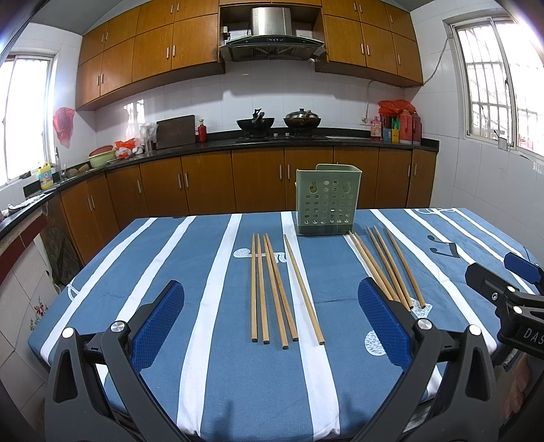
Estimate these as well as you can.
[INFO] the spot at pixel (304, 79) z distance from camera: 171 cm
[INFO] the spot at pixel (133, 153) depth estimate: 172 cm
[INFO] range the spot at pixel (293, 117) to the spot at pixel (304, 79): 59 cm
